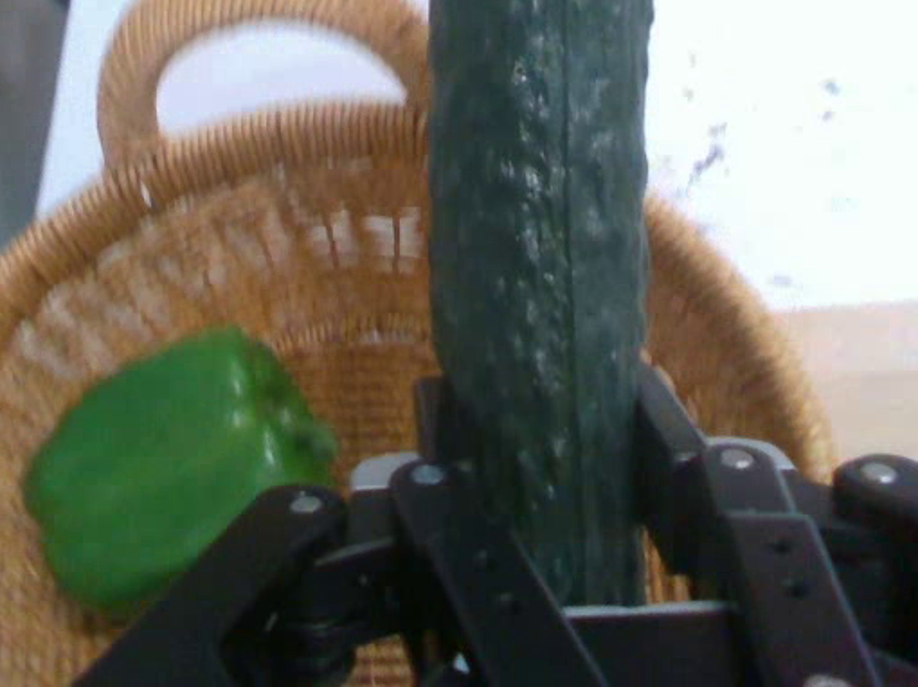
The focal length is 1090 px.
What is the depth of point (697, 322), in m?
0.288
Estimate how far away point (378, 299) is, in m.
0.370
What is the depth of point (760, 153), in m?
0.370
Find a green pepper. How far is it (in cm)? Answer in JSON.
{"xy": [175, 468], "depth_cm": 30.2}
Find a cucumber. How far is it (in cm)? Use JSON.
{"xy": [544, 182], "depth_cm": 14.7}
